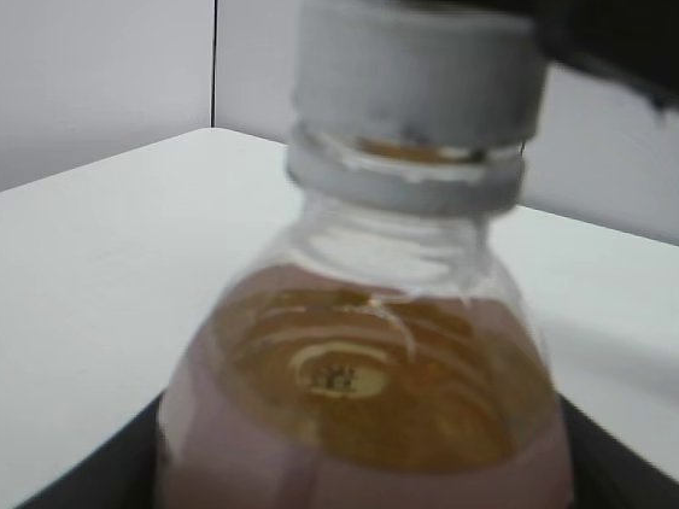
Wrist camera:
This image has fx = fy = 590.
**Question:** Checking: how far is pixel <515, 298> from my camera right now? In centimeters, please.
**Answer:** Roughly 42.7 cm.

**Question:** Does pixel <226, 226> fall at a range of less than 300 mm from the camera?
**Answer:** no

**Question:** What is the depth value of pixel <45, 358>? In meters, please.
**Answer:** Its depth is about 0.315 m.

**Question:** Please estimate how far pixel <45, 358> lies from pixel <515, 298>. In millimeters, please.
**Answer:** Approximately 303 mm.

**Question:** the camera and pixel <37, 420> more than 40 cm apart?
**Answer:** no

